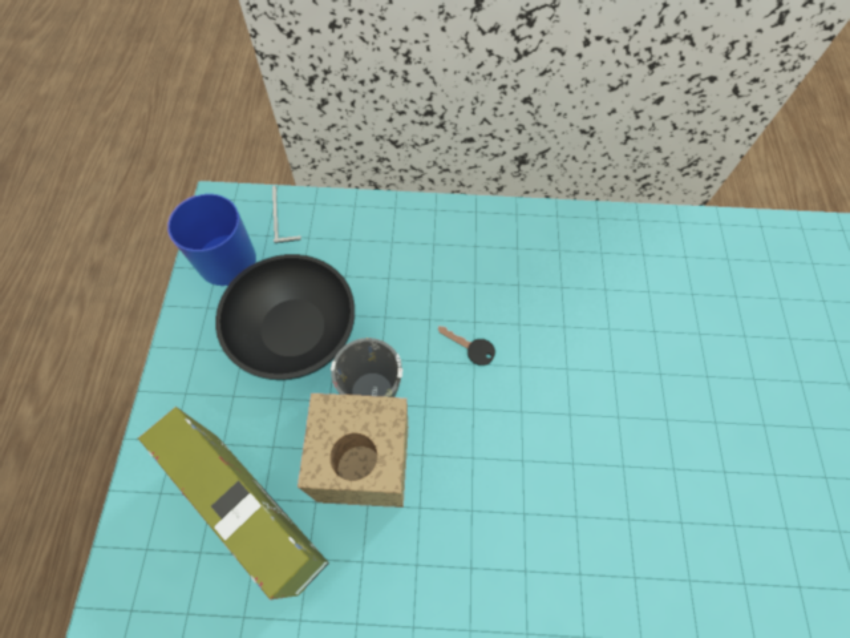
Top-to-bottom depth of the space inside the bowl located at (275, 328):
2.7 cm
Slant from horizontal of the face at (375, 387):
0 deg
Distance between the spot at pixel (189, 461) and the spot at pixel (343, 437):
9.2 cm
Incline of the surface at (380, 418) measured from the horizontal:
0 deg
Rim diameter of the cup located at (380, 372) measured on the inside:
4.4 cm
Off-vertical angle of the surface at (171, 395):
90 deg
